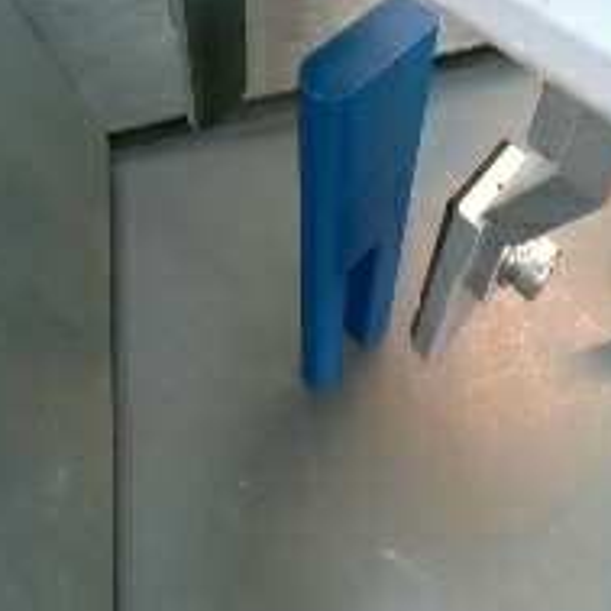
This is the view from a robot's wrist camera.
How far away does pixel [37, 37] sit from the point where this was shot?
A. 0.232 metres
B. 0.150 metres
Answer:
A
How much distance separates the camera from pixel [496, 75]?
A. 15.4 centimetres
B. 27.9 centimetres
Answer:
B
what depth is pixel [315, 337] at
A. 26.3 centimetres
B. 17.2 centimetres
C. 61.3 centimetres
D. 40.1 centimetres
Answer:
B
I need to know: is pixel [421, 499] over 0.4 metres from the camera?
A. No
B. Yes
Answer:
A
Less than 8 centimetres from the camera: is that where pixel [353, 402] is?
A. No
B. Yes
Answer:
A
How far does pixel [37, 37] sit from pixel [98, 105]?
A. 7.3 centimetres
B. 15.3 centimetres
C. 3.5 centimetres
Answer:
C
